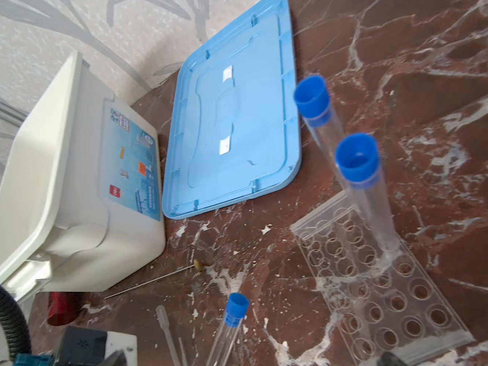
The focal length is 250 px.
> Suppose a calibration error shifted a marker from the blue cap @ (x=313, y=100) to the blue lid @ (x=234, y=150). In which direction is the shift, left or right?
left
> Suppose the blue cap @ (x=313, y=100) is dragged straight away from the blue lid. Which way does it move in the camera's view, right or left?
right
> A gripper starting at the camera moves straight at a fixed speed. Which of the blue lid or the blue cap @ (x=313, y=100) takes less time to reach?
the blue cap
> If the camera were focused on the blue cap @ (x=313, y=100), would switching to the blue lid mean focusing farther away?
yes
